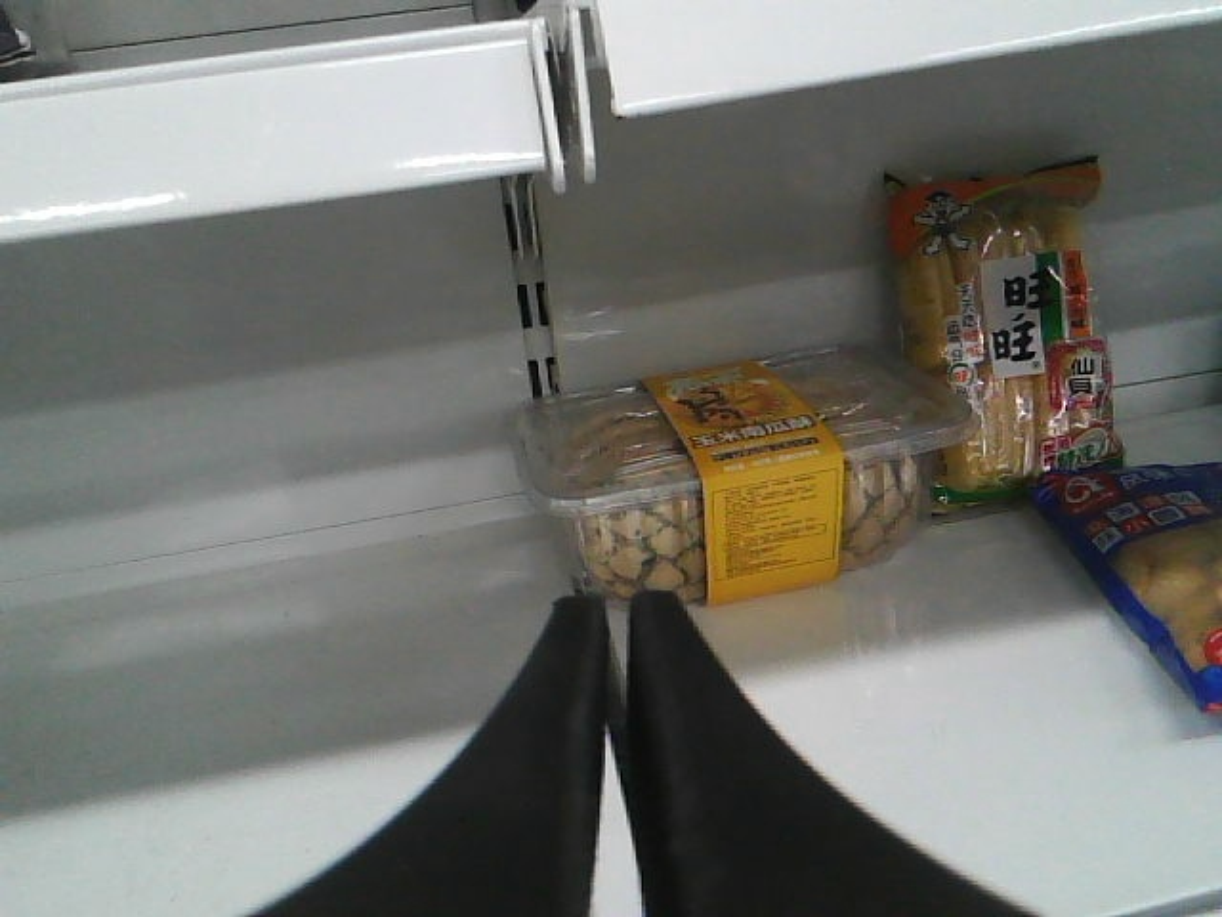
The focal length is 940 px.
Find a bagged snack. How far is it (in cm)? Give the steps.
Location: (995, 287)
Edges: (992, 178), (1022, 488)
Apparent size = √((1022 - 992)² + (488 - 178)²) = 311 px
Actual size ≈ 18.7 cm
Depth = focal length · actual size / apparent size = 940 · 18.7 / 311 = 56.5 cm
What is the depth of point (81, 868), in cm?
39.7
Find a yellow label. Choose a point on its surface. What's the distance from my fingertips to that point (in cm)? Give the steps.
Where the fingertips would meet: at (611, 665), depth ≈ 12.0 cm
Yellow label: at (770, 459), depth ≈ 46.5 cm
Forward = object depth - fingertip depth = 46.5 - 12.0 = 34.5 cm
Right of the fingertips ≈ 7.9 cm
Down from the fingertips ≈ -1.6 cm
Total distance = √(forward² + right² + down²) = √(34.5² + 7.9² + (-1.6)²) = 35.4 cm
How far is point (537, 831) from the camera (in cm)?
6.7
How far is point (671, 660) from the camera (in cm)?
9.6
